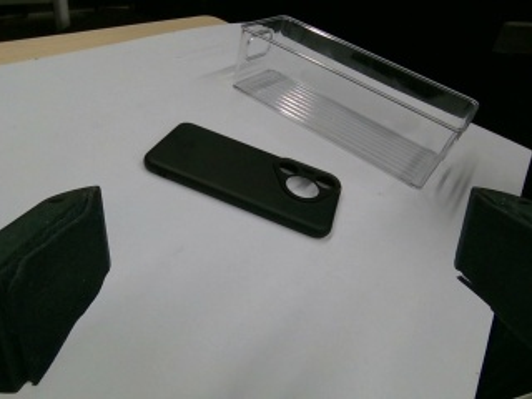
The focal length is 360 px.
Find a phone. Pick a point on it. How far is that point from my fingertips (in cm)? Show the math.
Where the fingertips would meet: at (291, 206), depth ≈ 11.2 cm
Phone: at (270, 185), depth ≈ 30.5 cm
Forward = object depth - fingertip depth = 30.5 - 11.2 = 19.3 cm
Right of the fingertips ≈ -0.1 cm
Down from the fingertips ≈ -1.4 cm
Straight-line distance = sqrt(forward^2 + right^2 + down^2) = sqrt(19.3^2 + (-0.1)^2 + (-1.4)^2) = 19.4 cm
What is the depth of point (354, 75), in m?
0.448
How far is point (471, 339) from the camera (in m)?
0.247
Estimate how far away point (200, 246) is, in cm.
25.4
